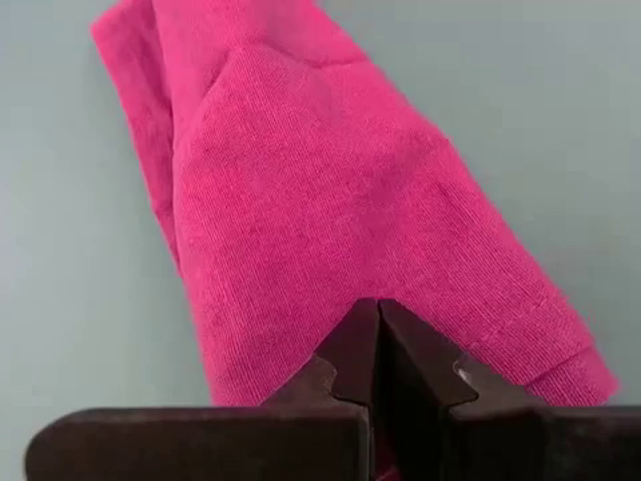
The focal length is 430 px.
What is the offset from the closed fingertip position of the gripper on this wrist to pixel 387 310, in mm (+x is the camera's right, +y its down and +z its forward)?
(1, -5, -13)

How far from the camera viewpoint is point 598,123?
0.380 ft

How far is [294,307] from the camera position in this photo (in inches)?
4.36

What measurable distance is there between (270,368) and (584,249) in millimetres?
84

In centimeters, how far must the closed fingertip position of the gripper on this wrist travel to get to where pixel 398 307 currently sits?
1.3

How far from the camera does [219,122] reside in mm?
128

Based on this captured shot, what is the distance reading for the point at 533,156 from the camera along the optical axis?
11.9 centimetres

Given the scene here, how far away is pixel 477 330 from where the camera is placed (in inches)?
3.99

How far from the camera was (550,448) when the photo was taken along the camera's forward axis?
0.035 meters

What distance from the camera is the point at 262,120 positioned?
126mm

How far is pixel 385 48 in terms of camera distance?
0.499ft

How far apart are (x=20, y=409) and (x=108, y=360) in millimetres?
36

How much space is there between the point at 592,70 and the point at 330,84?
7.7cm

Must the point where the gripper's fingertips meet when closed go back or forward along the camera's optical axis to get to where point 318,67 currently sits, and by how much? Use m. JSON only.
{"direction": "forward", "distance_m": 0.027}

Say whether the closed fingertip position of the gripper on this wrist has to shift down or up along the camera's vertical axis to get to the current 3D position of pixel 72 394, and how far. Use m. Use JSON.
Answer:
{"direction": "down", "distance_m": 0.030}

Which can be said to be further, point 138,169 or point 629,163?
point 138,169

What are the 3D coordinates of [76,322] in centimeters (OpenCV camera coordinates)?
(-8.4, 2.8, 15.1)

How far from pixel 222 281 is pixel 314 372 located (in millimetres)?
54

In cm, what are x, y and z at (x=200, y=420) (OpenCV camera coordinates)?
(-1.0, 1.5, 3.5)

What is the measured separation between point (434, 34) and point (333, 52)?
0.038 metres

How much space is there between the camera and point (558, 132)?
119mm

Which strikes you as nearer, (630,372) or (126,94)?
(630,372)

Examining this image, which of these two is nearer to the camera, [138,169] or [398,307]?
[398,307]

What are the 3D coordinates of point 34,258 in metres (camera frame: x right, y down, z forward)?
(-0.110, 0.007, 0.168)

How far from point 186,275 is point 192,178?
0.092ft
